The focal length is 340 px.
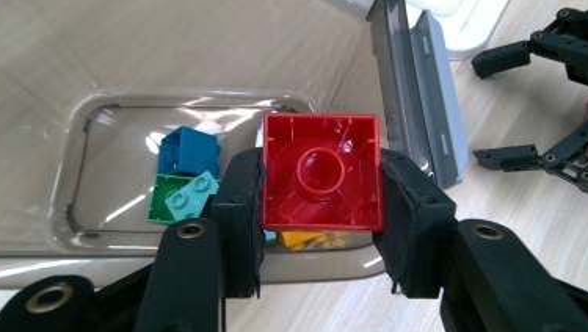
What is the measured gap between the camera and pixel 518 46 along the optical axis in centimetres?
26.9

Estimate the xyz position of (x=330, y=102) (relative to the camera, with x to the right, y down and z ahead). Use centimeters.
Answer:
(2.7, -4.8, 25.5)

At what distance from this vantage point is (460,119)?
0.15 meters

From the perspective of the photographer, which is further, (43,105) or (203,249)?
(43,105)

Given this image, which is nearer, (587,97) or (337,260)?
(337,260)

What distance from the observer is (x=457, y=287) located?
7.2 centimetres

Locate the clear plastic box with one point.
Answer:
(115, 113)

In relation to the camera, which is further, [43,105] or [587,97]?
[587,97]

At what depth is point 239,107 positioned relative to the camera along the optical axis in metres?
0.28

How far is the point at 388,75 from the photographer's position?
0.16 m

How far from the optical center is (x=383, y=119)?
0.519ft

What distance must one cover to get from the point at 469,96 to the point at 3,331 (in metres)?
0.33

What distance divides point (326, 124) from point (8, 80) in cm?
22.4

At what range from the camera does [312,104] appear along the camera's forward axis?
0.918 ft

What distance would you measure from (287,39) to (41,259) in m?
0.21

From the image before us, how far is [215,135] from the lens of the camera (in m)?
0.27

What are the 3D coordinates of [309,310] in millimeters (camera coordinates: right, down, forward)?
(10, 98, 231)

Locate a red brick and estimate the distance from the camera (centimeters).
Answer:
(320, 169), 10.0 centimeters

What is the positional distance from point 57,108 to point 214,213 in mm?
241
